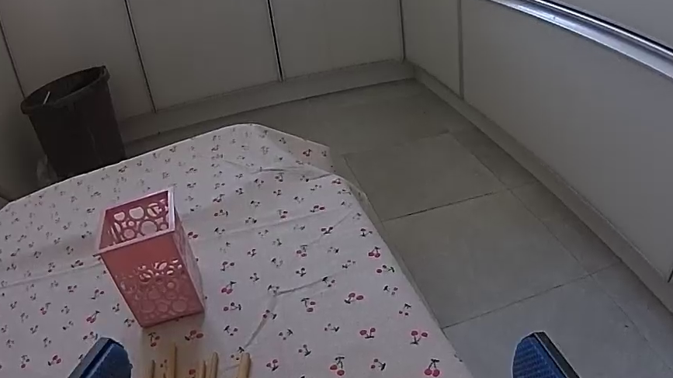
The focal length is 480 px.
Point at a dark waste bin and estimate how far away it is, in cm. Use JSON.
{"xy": [69, 112], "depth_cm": 105.2}
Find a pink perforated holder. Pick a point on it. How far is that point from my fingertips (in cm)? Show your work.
Where the fingertips would meet: at (326, 342), depth ≈ 12.9 cm
Pink perforated holder: at (143, 245), depth ≈ 38.8 cm
Ahead = object depth - fingertip depth = 38.8 - 12.9 = 25.9 cm
Right of the fingertips ≈ -15.4 cm
Down from the fingertips ≈ -0.7 cm
Straight-line distance = √(ahead² + right² + down²) = √(25.9² + (-15.4)² + (-0.7)²) = 30.1 cm
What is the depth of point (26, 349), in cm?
42.4
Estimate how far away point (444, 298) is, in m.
0.769
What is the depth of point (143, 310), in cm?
42.7
